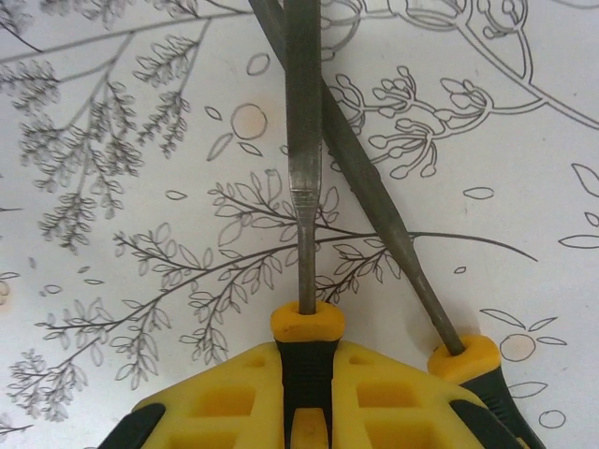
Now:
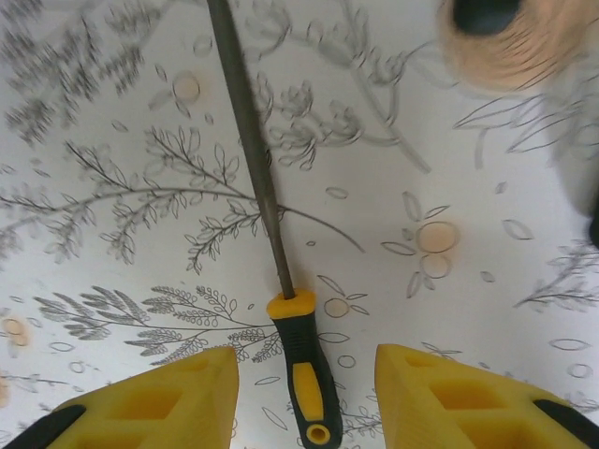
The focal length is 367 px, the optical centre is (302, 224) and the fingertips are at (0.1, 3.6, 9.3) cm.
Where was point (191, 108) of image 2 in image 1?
[261, 145]
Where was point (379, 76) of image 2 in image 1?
[498, 24]
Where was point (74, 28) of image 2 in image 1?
[99, 96]
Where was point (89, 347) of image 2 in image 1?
out of view
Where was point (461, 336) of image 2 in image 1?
out of view
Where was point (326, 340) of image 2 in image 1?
[516, 396]
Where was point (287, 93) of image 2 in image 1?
[380, 87]
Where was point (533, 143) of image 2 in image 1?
out of view
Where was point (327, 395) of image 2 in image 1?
out of view
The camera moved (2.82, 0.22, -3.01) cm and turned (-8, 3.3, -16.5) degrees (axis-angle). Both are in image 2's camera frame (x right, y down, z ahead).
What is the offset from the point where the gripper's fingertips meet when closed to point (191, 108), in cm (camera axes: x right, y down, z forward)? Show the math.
Same point in image 1: (261, 145)
Lens distortion: small
With the camera's turn undone = (261, 145) rotated by (8, -3.3, 16.5) degrees = (270, 77)
Parallax in x = 270 - 191 = 79 px
Pixels from centre = 270 - 302 = -32 px
Depth = (focal length * move right - pixels from centre * move ahead) / parallax = (367 * 2.82 - (-32) * (-3.01)) / 79 = (1034.94 - 96.32) / 79 = 938.62 / 79 = 11.9 cm
Right of the camera = (x - centre x) * depth / focal length = (191 - 302) * 11.9 / 367 = -3.6 cm
Down from the camera = (y - centre y) * depth / focal length = (108 - 224) * 11.9 / 367 = -3.8 cm
Offset = (right, down, depth) - fingertips = (-3.6, -3.8, 11.9) - (0.1, 3.6, 9.3) = (-3.7, -7.4, 2.6) cm
Between the fingers? no
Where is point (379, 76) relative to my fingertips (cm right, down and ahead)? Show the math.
Same point in image 1: (498, 24)
Lens distortion: small
With the camera's turn undone = (498, 24) rotated by (8, -3.3, 16.5) degrees = (543, 27)
Parallax in x = 543 - 379 = 164 px
Pixels from centre = 543 - 302 = 241 px
Depth = (focal length * move right - pixels from centre * move ahead) / parallax = (367 * 2.82 - 241 * (-3.01)) / 164 = (1034.94 - (-725.41)) / 164 = 1760.35 / 164 = 10.7 cm
Right of the camera = (x - centre x) * depth / focal length = (379 - 302) * 10.7 / 367 = 2.2 cm
Down from the camera = (y - centre y) * depth / focal length = (76 - 224) * 10.7 / 367 = -4.3 cm
Offset = (right, down, depth) - fingertips = (2.2, -4.3, 10.7) - (0.1, 3.6, 9.3) = (2.1, -7.9, 1.4) cm
Between the fingers? no
